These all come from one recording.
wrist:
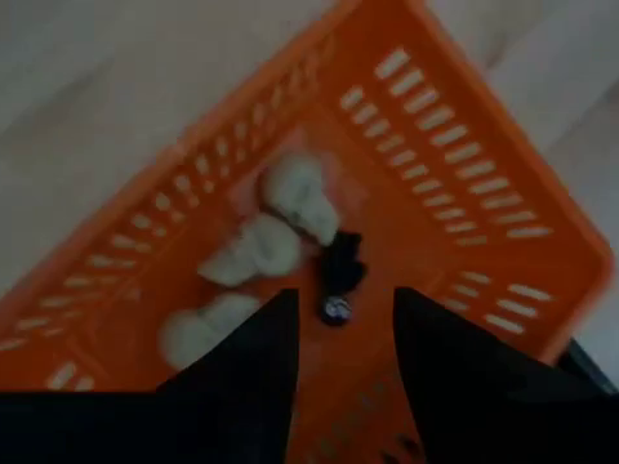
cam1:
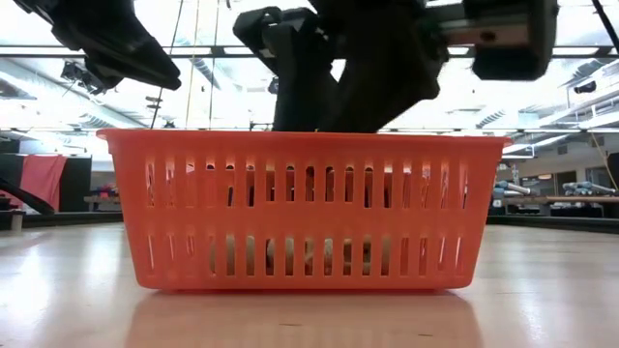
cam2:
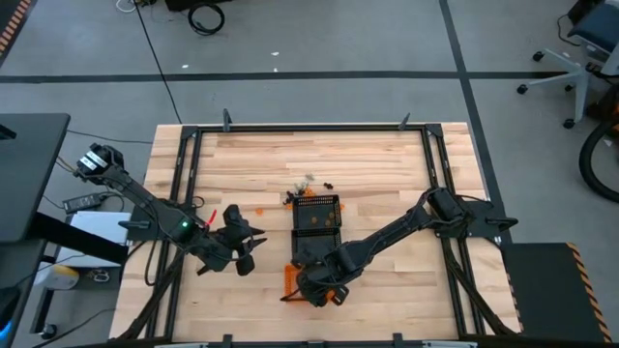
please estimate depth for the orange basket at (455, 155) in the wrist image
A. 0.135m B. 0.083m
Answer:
A
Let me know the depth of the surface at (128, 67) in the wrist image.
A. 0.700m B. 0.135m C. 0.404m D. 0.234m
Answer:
B
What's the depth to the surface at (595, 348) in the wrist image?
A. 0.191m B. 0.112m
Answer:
A
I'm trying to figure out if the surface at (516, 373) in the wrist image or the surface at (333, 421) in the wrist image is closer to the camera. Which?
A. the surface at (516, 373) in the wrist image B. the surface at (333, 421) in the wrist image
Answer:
A
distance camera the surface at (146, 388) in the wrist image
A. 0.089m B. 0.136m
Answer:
B
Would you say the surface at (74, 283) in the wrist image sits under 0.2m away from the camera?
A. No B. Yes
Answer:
B
